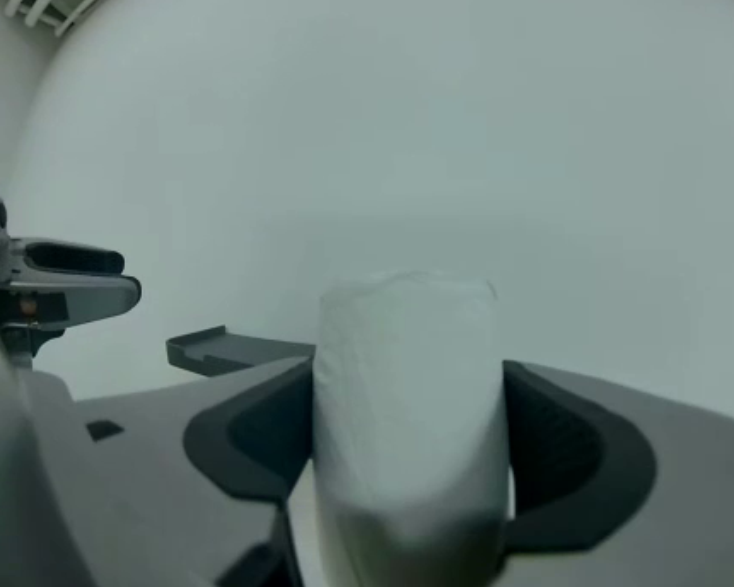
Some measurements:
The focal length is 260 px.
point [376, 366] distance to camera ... 9.4 cm
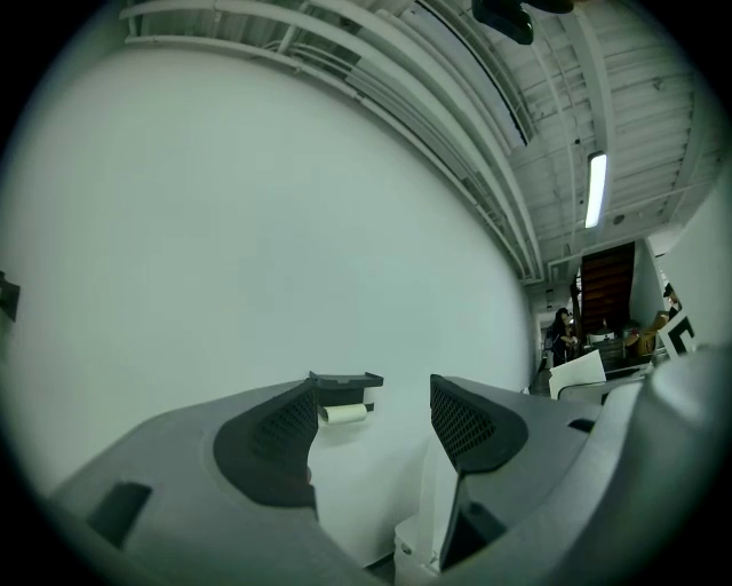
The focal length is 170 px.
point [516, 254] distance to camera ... 217.7 cm
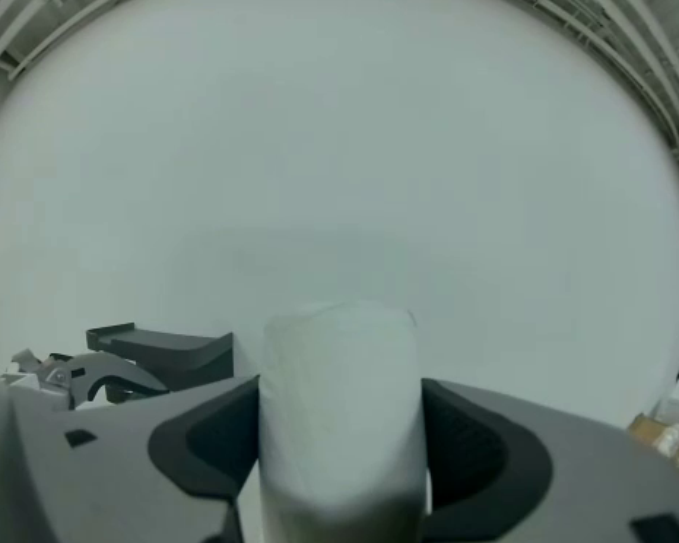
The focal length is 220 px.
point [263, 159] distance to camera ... 28.3 cm
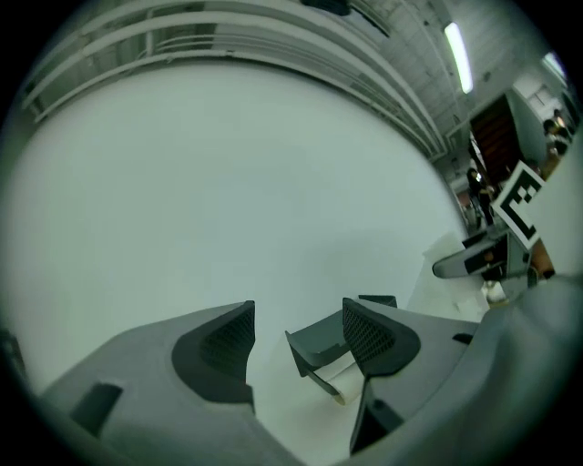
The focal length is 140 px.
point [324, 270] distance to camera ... 25.1 cm
